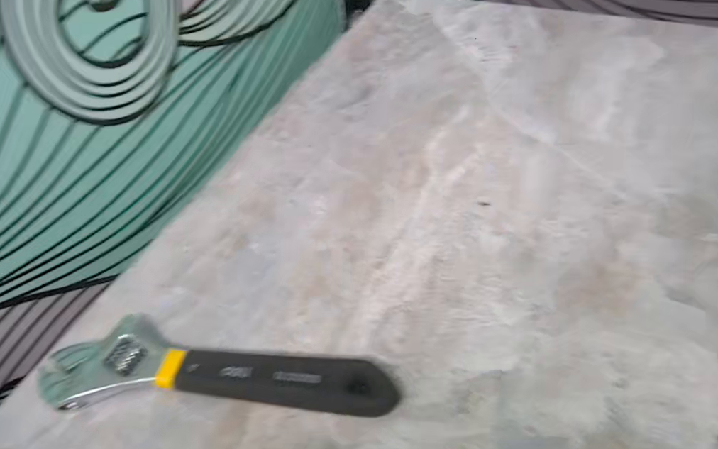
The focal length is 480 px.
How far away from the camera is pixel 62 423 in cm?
19.2

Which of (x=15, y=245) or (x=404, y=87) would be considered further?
(x=404, y=87)

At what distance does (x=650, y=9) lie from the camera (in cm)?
39.8

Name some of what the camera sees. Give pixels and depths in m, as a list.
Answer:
- wrench (233,373): 0.191 m

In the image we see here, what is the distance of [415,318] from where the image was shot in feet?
0.701

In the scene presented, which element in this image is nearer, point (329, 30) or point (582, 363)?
point (582, 363)

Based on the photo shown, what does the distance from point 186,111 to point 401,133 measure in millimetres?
150

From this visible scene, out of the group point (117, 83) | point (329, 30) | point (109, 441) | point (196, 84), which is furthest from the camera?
point (329, 30)

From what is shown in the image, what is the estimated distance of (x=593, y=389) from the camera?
184 mm

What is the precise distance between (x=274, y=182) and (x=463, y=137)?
11.7cm

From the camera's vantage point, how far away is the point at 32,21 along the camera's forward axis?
0.240 m

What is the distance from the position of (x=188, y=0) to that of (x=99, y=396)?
23.8cm

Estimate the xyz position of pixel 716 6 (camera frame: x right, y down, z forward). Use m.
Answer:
(0.259, -0.144, 0.379)

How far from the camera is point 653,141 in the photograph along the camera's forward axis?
0.920ft

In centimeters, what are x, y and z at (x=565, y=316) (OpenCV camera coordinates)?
(8.9, 3.9, 20.7)

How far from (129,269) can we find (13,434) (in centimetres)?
8.9

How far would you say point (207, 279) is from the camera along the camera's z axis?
24.1 centimetres

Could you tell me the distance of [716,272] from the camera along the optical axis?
216 mm
